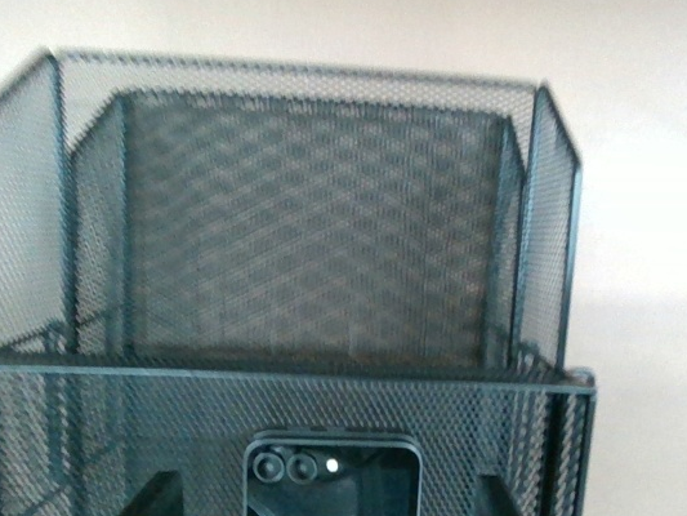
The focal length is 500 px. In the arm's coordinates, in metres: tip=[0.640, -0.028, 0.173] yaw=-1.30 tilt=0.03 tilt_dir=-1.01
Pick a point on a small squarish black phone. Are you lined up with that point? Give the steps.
Small squarish black phone: pixel (333, 497)
Going straight down, the gripper lands at: (336, 445)
Offset right in the image ≈ -0.001 m
Offset up in the image ≈ -0.023 m
Image right, in the arm's axes = (cos(yaw), sin(yaw)) = (cos(-1.30), sin(-1.30)) = (0.267, -0.964)
Image up, in the arm's axes = (-sin(yaw), cos(yaw)) = (0.964, 0.267)
Move = offset right * image right + offset up * image up = -0.001 * (0.267, -0.964) + (-0.023) * (0.964, 0.267) = (-0.022, -0.005) m
Target = tip + move = (0.640, -0.028) + (-0.022, -0.005) = (0.618, -0.033) m
Distance to move = sqrt((-0.022)^2 + (-0.005)^2) = 0.023 m
Lined up (within 0.02 m)? 0.023 >= 0.02, so no
